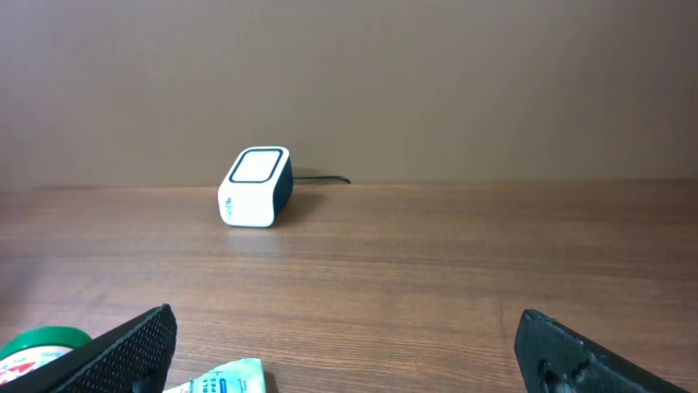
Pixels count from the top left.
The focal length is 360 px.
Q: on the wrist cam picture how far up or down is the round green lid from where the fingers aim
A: The up/down move of the end effector in its own frame that lines it up with the round green lid is 14.3 centimeters down.
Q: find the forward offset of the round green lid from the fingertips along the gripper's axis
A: In the gripper's forward direction, the gap from the tips to the round green lid measures 13.0 centimeters.
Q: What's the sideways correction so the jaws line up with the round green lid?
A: The lateral shift required before the jaws line up with the round green lid is 22.3 centimeters left.
